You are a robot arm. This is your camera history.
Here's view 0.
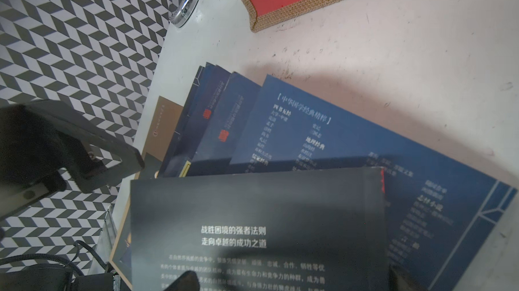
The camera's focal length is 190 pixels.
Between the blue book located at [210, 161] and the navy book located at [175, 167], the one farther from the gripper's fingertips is the navy book.
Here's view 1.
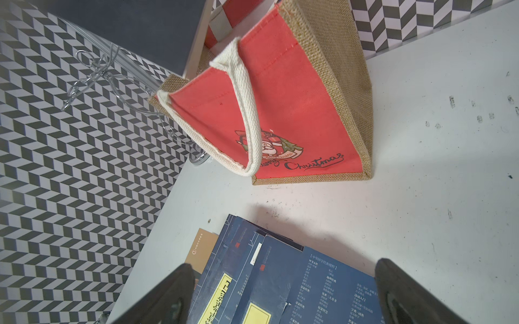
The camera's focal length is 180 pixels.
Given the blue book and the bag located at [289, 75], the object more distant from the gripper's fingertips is the blue book.
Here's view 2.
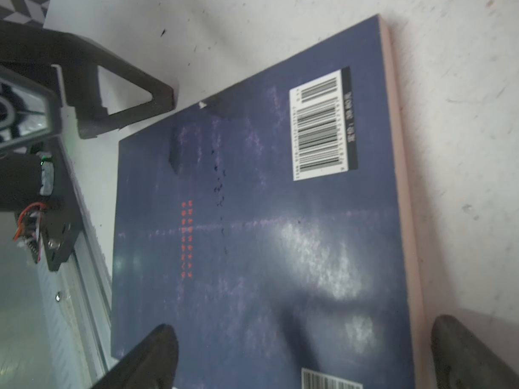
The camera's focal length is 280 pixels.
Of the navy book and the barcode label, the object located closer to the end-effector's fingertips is the navy book.
